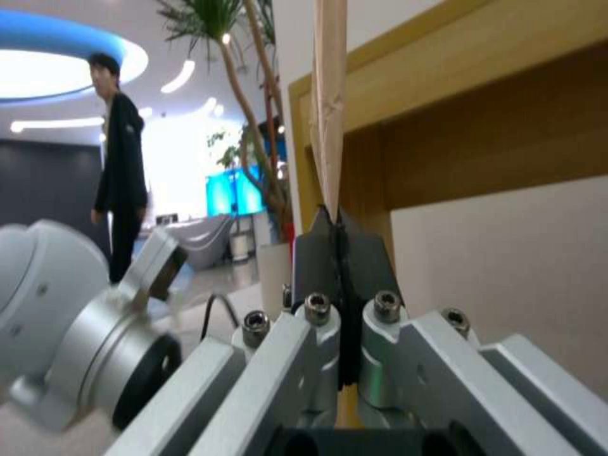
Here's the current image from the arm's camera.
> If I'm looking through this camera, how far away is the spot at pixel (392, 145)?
approx. 83.4 centimetres
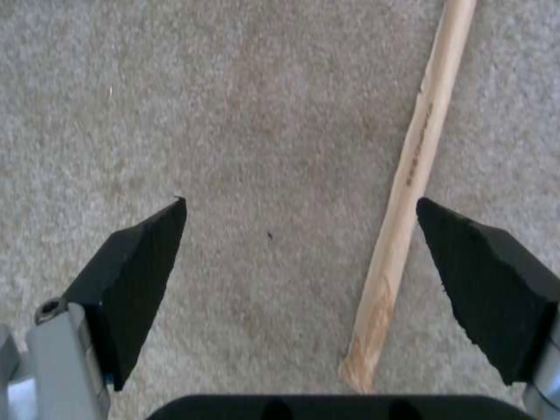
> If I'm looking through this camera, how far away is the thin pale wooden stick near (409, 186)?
approx. 16.7 centimetres
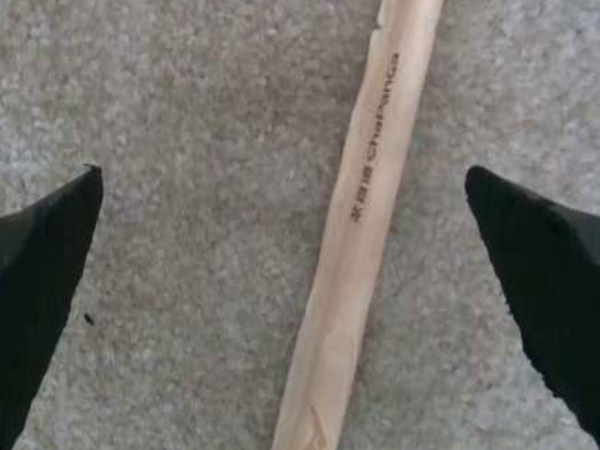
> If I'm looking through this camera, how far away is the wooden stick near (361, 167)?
approx. 13.2 centimetres
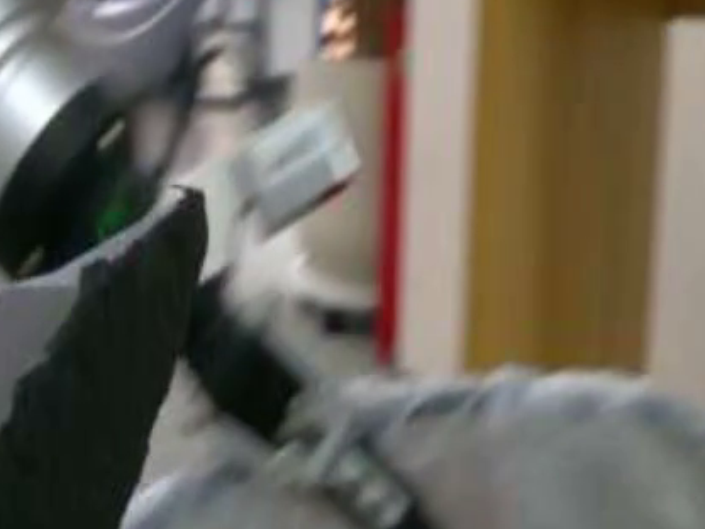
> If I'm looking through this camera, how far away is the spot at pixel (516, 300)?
approx. 68.3 centimetres
